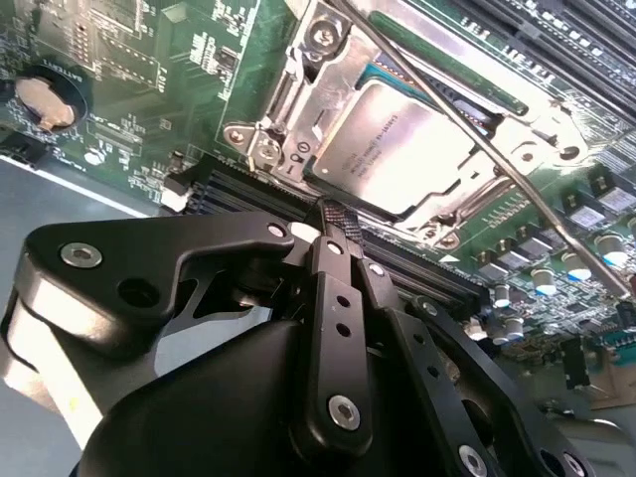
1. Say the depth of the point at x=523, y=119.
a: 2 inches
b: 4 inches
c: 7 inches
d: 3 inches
b
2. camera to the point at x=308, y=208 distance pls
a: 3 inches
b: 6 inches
b
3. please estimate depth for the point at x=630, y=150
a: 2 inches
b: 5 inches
b
